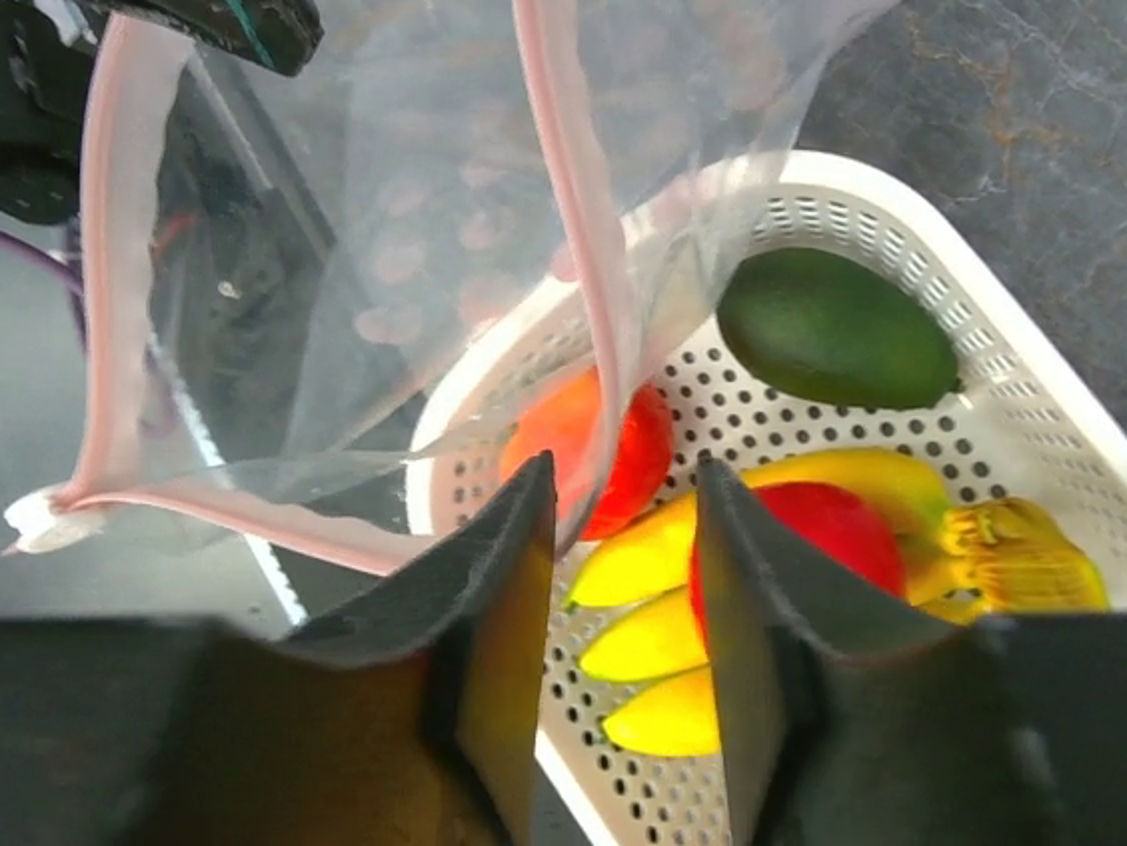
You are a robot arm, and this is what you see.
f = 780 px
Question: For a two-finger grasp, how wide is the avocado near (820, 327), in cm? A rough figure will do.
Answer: around 5 centimetres

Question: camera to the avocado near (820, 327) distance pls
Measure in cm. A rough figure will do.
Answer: around 29 centimetres

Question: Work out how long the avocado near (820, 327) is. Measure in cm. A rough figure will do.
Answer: around 10 centimetres

